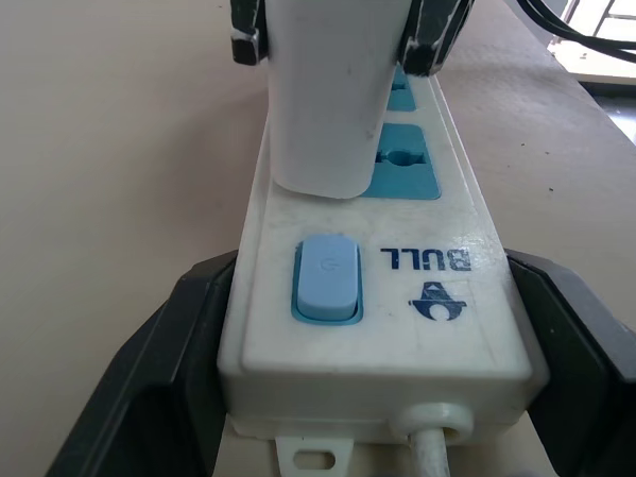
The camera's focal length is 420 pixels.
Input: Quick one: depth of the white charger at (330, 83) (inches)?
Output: around 2.9 in
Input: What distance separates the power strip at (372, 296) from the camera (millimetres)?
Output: around 79 mm
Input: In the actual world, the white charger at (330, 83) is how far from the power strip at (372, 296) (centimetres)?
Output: around 4.0 cm
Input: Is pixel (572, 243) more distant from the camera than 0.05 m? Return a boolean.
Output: true
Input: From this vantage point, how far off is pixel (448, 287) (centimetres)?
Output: around 8.1 cm
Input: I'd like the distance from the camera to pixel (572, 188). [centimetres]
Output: around 15.3 cm
